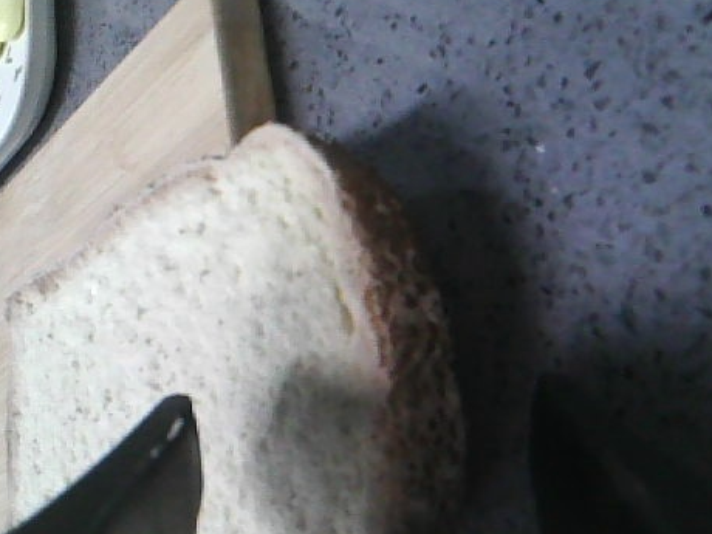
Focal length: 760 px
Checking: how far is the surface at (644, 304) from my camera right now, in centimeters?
12.1cm
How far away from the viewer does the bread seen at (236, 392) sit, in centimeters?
13.9cm
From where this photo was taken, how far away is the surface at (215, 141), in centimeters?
18.7cm
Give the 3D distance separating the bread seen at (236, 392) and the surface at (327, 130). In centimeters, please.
7.2cm
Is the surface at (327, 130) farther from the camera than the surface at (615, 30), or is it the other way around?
the surface at (327, 130)
